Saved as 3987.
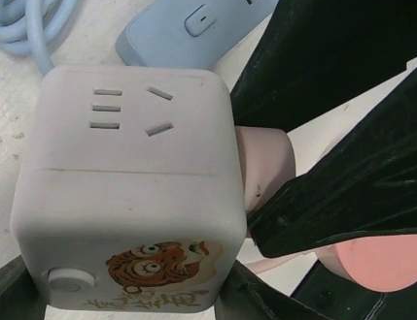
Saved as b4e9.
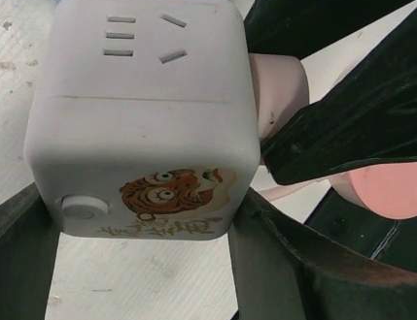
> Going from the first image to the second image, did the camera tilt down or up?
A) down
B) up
A)
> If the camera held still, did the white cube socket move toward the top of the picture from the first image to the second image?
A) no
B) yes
B)
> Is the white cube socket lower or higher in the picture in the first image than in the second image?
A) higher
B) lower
B)
